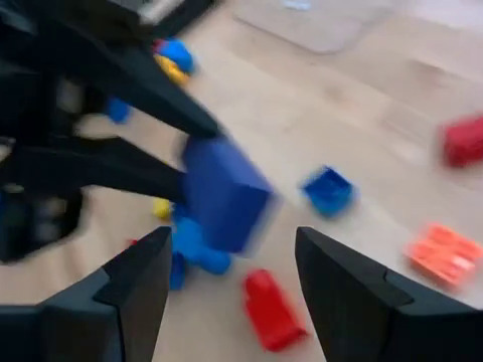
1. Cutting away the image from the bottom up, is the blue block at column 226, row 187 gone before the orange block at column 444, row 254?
no
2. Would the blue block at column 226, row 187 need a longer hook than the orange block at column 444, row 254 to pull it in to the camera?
no
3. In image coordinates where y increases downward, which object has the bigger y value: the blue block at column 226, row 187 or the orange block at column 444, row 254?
the orange block
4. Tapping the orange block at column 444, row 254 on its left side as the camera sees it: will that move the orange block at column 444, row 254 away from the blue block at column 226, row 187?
yes
